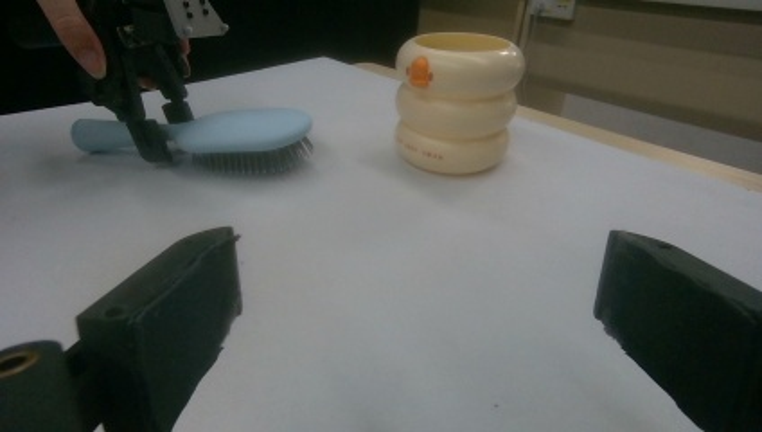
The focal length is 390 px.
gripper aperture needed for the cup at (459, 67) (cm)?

The physical width of the cup at (459, 67) comes out to 9.7 cm.

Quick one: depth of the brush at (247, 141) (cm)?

The camera is separated from the brush at (247, 141) by 32.0 cm.

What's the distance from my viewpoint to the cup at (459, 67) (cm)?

The estimated depth of the cup at (459, 67) from the camera is 28.0 cm.

